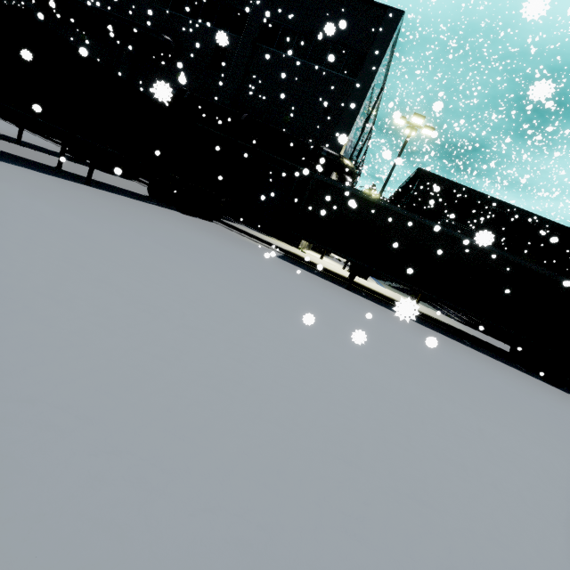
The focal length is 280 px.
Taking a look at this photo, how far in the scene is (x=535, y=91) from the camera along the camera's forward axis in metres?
1.69

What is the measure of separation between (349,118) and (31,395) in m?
20.2

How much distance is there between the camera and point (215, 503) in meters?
1.63

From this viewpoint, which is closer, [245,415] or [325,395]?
[245,415]

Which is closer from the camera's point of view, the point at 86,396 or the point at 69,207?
the point at 86,396

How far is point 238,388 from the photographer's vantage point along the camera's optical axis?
2723 millimetres

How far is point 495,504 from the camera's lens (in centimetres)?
273

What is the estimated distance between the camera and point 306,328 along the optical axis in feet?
17.2

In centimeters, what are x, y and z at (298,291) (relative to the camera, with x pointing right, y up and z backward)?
(39, -19, -802)

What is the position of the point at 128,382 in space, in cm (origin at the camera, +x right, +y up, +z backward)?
(-121, -75, -221)

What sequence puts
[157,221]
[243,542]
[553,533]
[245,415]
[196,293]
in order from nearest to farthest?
[243,542]
[245,415]
[553,533]
[196,293]
[157,221]

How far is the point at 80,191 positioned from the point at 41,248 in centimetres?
568

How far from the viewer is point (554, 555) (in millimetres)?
2410

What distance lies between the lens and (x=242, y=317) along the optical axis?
4.46m

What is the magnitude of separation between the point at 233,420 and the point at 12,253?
129 inches

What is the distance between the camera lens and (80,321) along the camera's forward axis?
8.74ft

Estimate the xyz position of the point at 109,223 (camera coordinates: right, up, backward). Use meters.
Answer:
(-3.90, 1.35, -6.32)

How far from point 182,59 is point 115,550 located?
2544 cm

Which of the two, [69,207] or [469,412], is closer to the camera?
[469,412]

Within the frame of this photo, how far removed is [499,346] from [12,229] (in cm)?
1876

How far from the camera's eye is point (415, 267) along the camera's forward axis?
11977 mm

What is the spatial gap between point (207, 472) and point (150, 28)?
26.0 metres

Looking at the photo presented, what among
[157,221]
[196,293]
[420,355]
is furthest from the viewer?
[157,221]
